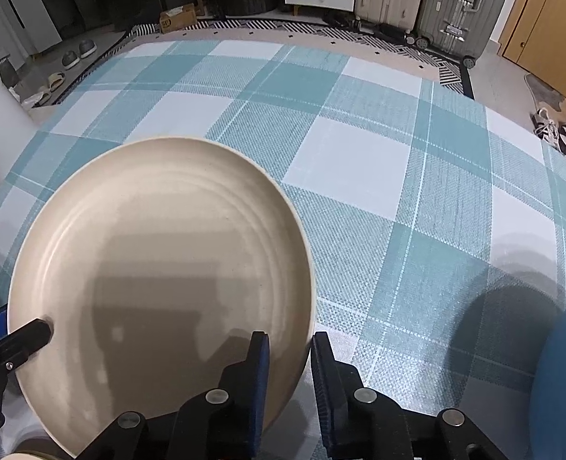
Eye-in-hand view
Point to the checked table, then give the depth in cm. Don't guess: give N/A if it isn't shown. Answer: 369,170, 20 cm
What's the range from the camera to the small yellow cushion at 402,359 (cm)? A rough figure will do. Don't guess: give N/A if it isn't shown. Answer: N/A
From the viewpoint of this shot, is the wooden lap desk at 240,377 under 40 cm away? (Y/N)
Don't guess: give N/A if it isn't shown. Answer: N/A
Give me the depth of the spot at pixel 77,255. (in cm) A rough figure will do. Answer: 15 cm
